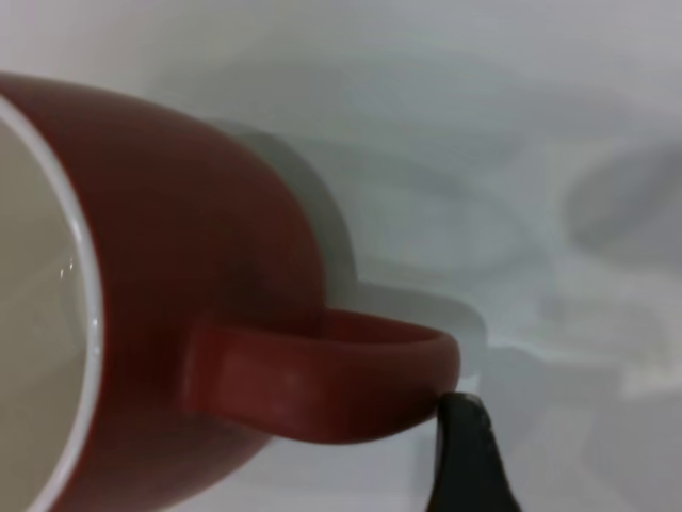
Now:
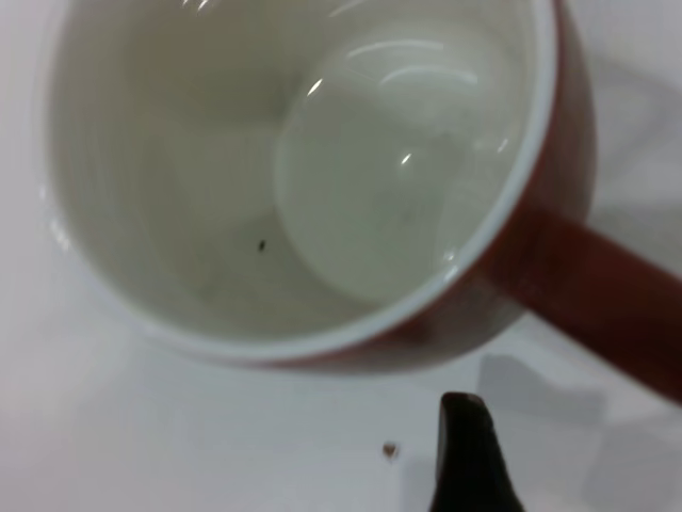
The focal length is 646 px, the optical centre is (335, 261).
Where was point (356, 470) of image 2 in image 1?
out of view
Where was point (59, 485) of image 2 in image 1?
out of view
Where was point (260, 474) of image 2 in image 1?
out of view
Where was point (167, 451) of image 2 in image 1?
out of view
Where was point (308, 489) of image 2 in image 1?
out of view
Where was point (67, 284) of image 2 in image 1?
out of view
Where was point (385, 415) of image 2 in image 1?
out of view
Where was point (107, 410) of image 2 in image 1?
out of view
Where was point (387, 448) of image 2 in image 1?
out of view
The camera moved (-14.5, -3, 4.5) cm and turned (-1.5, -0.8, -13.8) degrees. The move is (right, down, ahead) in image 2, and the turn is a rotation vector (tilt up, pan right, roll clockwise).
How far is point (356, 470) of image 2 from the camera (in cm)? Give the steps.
Match in image 1: out of view, so can't triangulate
Depth ≈ 16.8 cm
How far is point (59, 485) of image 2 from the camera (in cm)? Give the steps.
Match in image 1: out of view, so can't triangulate
Depth ≈ 19.1 cm
